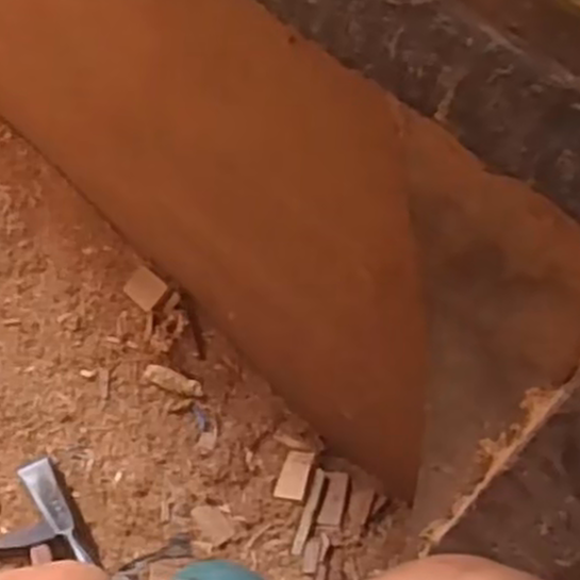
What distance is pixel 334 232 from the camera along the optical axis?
673mm

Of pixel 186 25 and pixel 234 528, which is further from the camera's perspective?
pixel 234 528

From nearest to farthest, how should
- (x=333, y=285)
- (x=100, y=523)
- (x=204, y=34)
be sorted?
(x=204, y=34) < (x=333, y=285) < (x=100, y=523)

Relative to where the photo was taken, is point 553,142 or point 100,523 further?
point 100,523

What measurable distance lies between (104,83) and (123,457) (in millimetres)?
361

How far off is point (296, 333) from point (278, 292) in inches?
1.67

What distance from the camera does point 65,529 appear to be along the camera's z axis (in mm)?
747

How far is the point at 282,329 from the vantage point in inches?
30.54

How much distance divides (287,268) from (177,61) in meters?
0.196

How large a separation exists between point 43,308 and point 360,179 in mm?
432

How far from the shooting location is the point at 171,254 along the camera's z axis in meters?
0.861

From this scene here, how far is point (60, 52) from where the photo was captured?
787mm

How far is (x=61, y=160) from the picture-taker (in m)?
0.926

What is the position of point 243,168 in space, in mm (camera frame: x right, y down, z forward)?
(-40, -100, 694)

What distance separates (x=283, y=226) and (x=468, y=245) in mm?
275

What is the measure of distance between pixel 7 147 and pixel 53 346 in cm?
26.0

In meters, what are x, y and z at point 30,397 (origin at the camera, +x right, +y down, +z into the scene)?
(-0.270, 0.112, 0.840)

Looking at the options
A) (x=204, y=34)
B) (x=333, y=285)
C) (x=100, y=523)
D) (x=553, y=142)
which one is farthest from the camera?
(x=100, y=523)

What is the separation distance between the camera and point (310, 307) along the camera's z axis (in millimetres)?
735

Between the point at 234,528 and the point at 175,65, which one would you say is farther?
the point at 234,528

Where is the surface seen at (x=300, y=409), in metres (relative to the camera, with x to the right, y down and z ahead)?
(0.009, 0.121, 0.855)

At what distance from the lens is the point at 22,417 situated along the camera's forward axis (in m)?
0.828

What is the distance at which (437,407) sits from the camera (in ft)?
1.727
